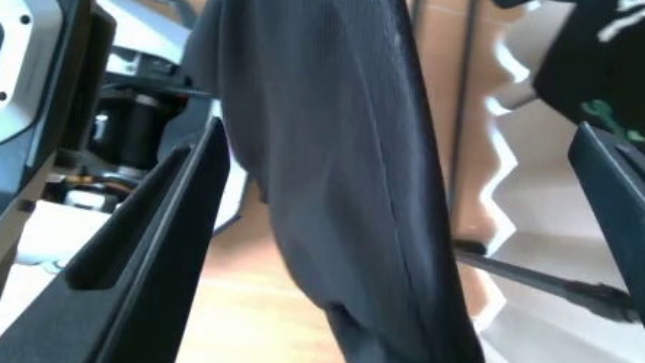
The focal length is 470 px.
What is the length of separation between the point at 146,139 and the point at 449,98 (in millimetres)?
756

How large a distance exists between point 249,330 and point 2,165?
37.33 inches

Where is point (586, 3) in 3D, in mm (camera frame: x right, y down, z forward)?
(300, -203, 502)

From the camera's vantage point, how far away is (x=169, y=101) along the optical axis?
0.993 metres

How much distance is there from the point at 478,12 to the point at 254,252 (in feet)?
2.887

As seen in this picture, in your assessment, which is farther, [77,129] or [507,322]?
[507,322]

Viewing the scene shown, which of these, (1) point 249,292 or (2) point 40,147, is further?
(1) point 249,292

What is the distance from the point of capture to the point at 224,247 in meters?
1.242

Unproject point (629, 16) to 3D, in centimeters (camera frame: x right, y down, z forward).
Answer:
(30.3, -16.2, 43.1)

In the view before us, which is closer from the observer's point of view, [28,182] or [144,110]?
[28,182]

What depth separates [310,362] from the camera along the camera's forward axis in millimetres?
1239

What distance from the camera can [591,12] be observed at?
1.629ft

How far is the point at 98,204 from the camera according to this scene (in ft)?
3.310

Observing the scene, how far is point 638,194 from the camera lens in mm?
100

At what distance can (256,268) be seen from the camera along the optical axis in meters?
1.243

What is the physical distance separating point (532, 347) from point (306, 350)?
559mm

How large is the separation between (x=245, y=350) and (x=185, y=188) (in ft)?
3.967

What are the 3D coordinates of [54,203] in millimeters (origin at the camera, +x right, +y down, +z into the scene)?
(-525, 42, 979)

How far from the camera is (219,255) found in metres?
1.242

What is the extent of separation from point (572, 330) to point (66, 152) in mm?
898

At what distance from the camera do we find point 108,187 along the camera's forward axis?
3.426ft
